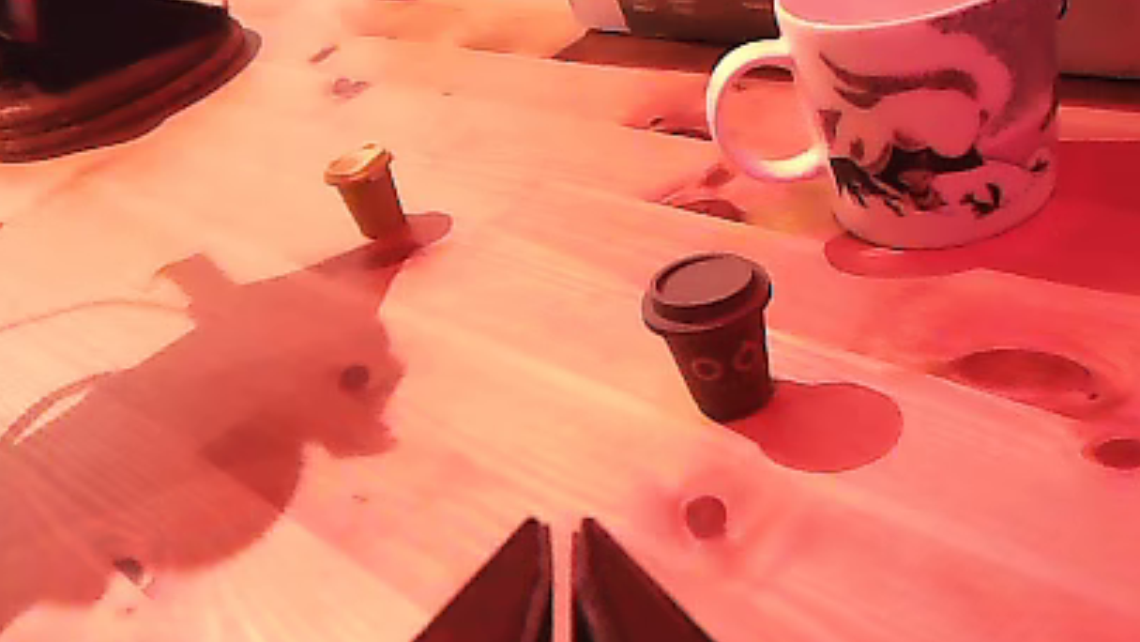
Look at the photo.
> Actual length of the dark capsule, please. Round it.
5 centimetres
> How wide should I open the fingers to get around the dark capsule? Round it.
3 centimetres
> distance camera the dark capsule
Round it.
36 centimetres
